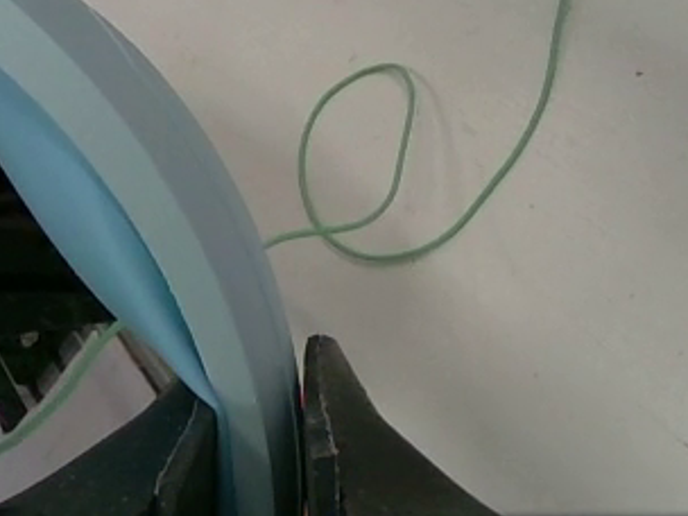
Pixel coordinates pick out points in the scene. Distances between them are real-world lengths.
what is distance between pixel <485, 84> and pixel <607, 311>
Say it as you would aloud.
Answer:
one hundred forty-eight millimetres
What's the straight distance from pixel <677, 320> over to pixel <64, 336>? Say it as you would aloud.
Answer:
four hundred twenty-four millimetres
Distance of pixel <403, 370> from the lens? Say it as you would aloud.
Answer:
four hundred seventy-five millimetres
